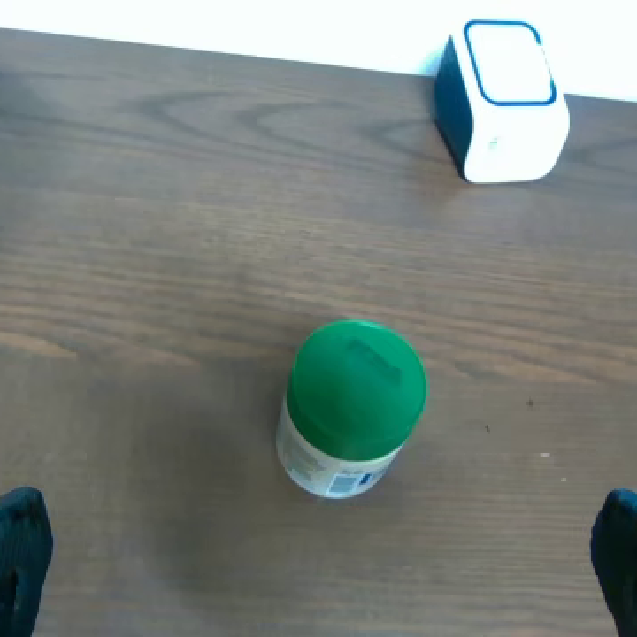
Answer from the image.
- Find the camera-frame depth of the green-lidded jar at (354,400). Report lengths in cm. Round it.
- About 27 centimetres from the camera.
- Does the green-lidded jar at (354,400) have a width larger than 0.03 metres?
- yes
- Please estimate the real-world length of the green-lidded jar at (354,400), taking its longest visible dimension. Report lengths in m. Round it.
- Best guess, 0.10 metres.
